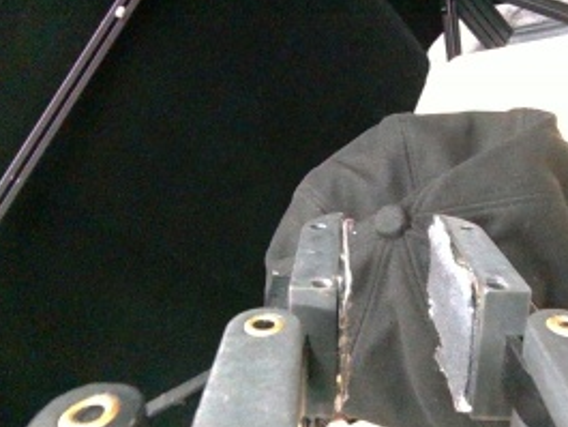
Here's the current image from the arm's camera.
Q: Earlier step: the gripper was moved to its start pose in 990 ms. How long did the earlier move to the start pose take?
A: The move to the start pose took 990 ms.
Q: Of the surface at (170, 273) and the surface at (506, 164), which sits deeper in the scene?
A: The surface at (170, 273).
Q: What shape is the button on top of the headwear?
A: The button is round.
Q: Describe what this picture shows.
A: A robot gripper with two open jaws is positioned over a dark fabric cap, with a black area to the left and a white surface at the upper right.
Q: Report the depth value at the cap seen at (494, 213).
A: Approx. 0.22 m.
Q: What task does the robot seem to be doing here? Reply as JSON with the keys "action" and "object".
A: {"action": "reaching to grasp", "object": "dark cap"}
